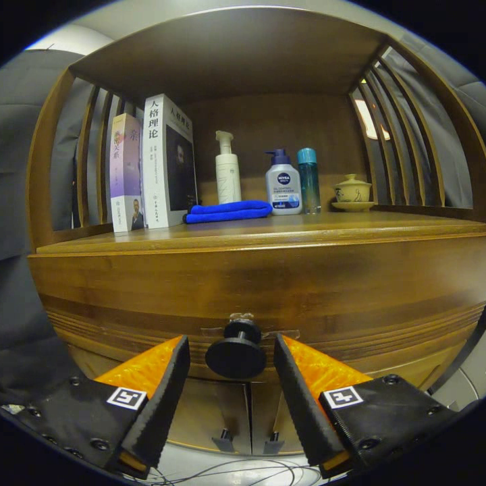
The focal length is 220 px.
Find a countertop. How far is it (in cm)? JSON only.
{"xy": [271, 233], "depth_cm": 16.1}
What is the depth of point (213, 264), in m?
0.162
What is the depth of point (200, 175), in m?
0.493
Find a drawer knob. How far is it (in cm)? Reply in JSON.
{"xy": [236, 358], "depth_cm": 12.4}
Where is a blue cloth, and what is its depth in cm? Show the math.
Pixel: (229, 211)
Opposite edges: (186, 215), (271, 207)
Apparent span = sqrt((271 - 186)**2 + (215 - 207)**2) = 85 px
Physical span ~ 13.6 cm
Distance = focal length * physical span / apparent span = 220 * 13.6 / 85 = 35.2 cm
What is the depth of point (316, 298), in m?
0.155
